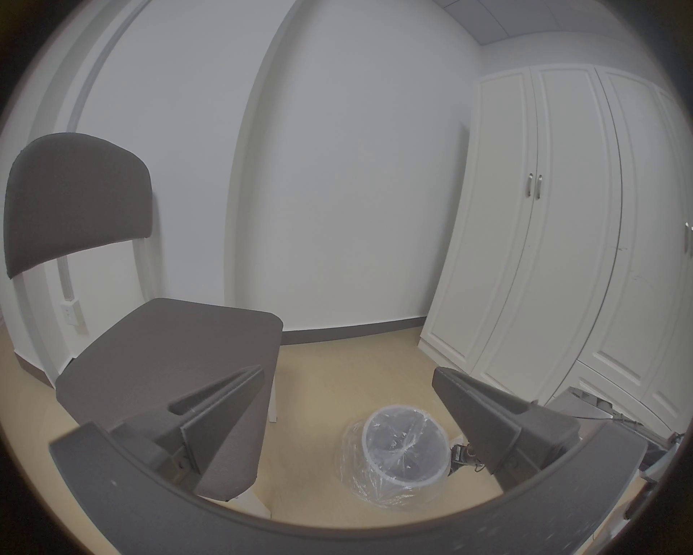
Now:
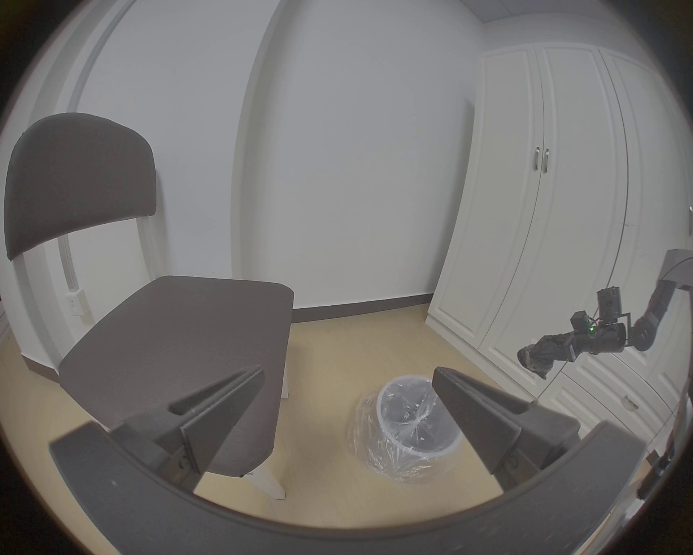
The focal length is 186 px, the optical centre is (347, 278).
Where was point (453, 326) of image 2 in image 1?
[444, 351]
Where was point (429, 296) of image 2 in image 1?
[421, 319]
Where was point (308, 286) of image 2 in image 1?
[298, 310]
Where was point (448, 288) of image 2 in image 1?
[440, 313]
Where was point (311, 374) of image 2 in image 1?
[300, 399]
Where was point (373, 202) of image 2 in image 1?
[366, 228]
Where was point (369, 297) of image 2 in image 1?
[360, 321]
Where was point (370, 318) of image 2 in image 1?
[361, 342]
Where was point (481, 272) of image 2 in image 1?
[472, 298]
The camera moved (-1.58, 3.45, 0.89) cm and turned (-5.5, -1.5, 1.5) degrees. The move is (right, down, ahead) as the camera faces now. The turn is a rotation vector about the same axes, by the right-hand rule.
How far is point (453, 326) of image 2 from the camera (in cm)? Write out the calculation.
In image 1: (444, 351)
Lens distortion: too large to triangulate
Depth ~ 97.1 cm
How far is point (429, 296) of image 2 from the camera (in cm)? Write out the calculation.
In image 1: (421, 319)
Lens distortion: small
Without the rotation = (421, 319) rotated by (5.5, 1.5, -1.5) degrees = (426, 299)
Shift in x = 426 - 429 = -3 px, too small to triangulate
Depth ~ 143.2 cm
